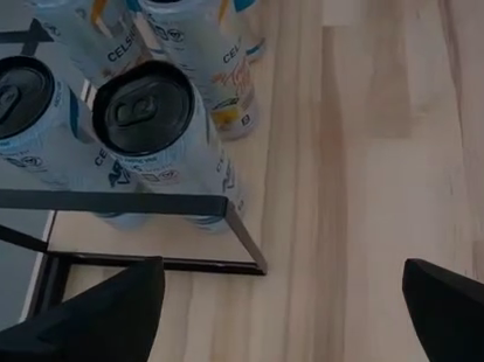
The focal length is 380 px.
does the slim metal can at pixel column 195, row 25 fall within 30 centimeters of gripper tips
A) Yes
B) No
A

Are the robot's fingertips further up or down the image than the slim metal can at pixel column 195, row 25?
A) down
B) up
A

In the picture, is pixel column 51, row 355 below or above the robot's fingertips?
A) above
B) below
B

